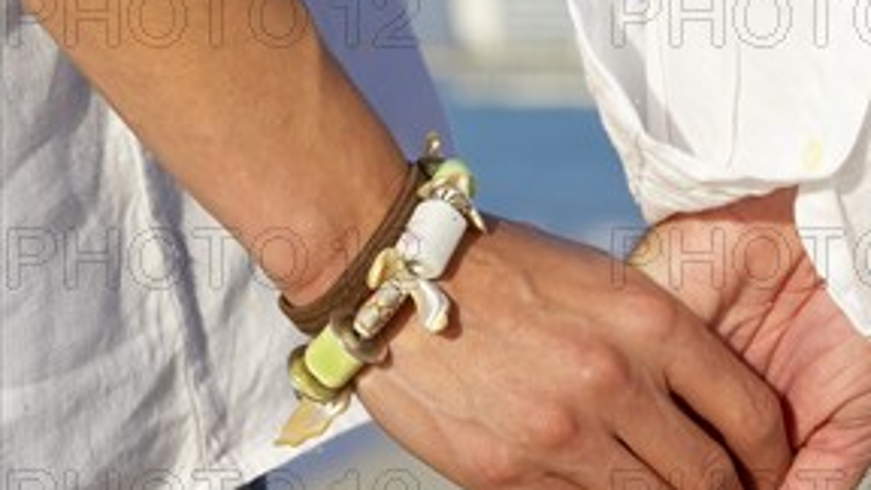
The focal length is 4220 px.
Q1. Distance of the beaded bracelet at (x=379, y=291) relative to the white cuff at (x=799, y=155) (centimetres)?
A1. 13.2 centimetres

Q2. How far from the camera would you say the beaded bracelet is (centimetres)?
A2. 116.6 centimetres

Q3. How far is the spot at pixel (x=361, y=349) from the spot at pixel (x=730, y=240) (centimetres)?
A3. 11.0 centimetres

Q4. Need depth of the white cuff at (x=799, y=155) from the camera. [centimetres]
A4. 110.9 centimetres

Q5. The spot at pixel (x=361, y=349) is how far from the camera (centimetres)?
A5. 117.5 centimetres

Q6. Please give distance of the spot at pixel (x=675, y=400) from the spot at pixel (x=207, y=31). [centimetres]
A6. 19.2 centimetres

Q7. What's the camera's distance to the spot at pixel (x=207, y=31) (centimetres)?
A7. 111.4 centimetres

